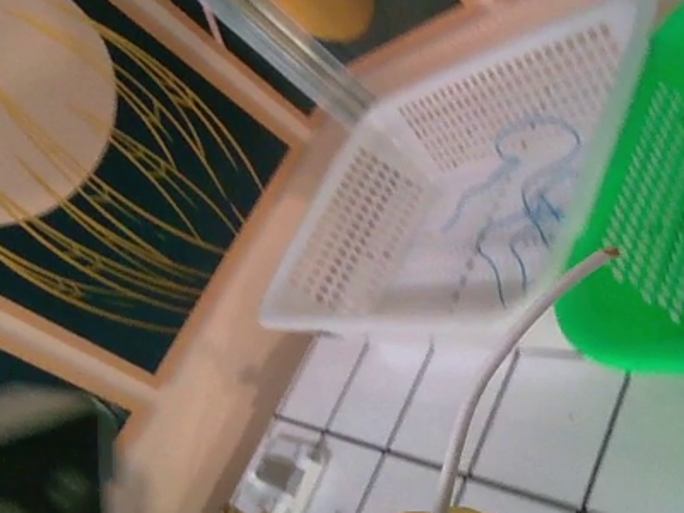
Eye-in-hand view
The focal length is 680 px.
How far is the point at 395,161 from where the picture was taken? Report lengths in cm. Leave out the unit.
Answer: 70.3
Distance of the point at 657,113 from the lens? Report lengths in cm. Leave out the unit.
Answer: 39.0
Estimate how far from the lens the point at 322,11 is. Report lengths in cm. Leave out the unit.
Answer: 76.0
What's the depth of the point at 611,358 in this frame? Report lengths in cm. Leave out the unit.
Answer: 29.7
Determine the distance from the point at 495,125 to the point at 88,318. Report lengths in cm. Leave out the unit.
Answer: 44.3
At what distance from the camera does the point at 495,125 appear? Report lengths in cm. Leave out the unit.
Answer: 60.7
